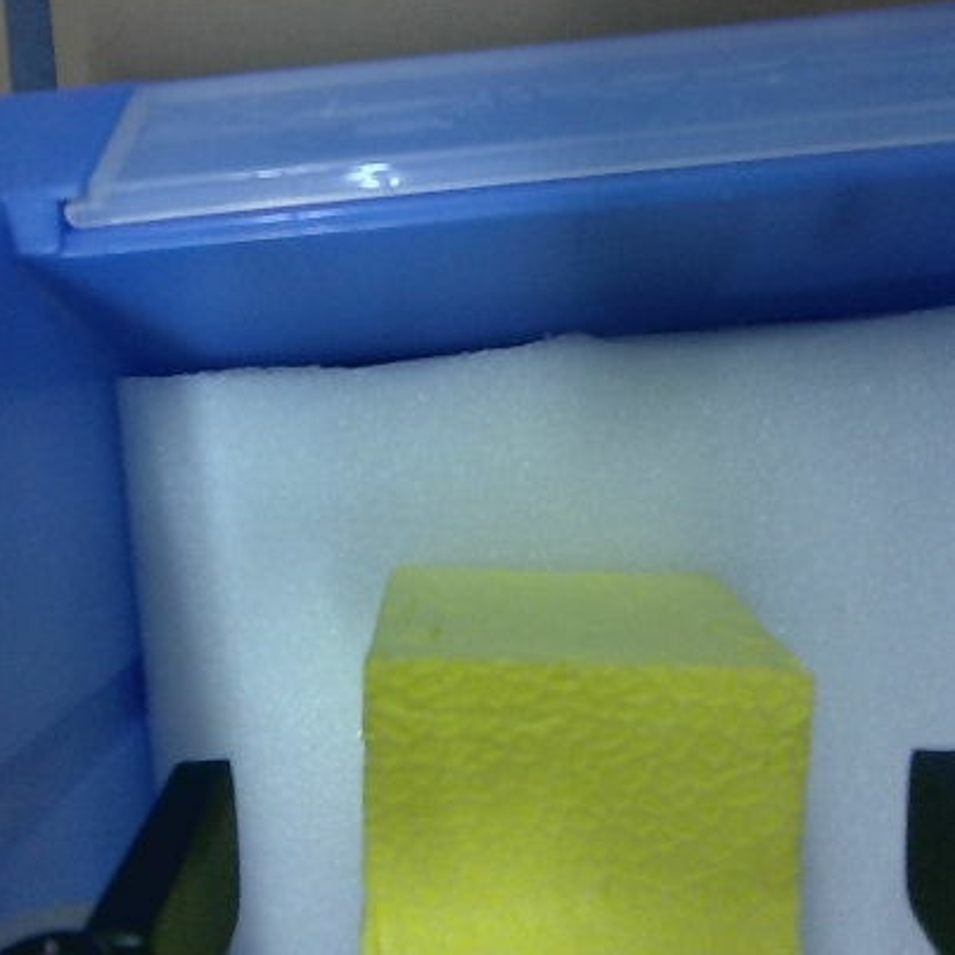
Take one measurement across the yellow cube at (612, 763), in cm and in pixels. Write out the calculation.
True span ~ 5.8 cm
Endpoints: (365, 761), (808, 765)
Apparent span = sqrt((808 - 365)**2 + (765 - 761)**2) = 443 px
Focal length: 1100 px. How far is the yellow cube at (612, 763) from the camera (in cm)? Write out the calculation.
Depth = focal length * true span / apparent span = 1100 * 5.8 / 443 = 14.4 cm
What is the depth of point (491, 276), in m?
0.186
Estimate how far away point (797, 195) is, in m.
0.171
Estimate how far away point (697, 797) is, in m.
0.143
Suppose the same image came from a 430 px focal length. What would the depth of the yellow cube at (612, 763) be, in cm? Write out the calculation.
Depth = focal length * true span / apparent span = 430 * 5.8 / 443 = 5.6 cm
